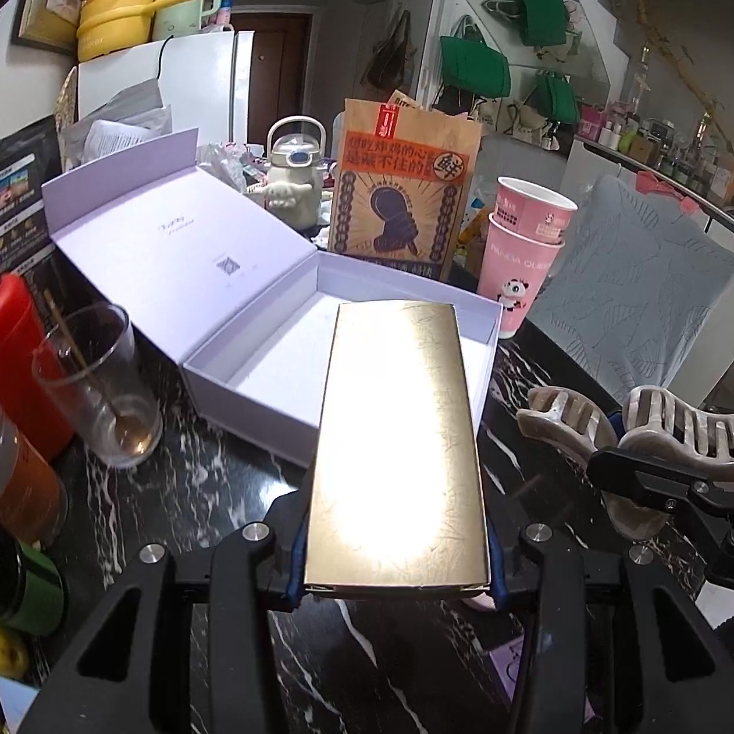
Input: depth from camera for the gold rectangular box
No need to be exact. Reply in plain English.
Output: About 8 centimetres from the camera.
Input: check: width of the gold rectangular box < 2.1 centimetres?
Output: no
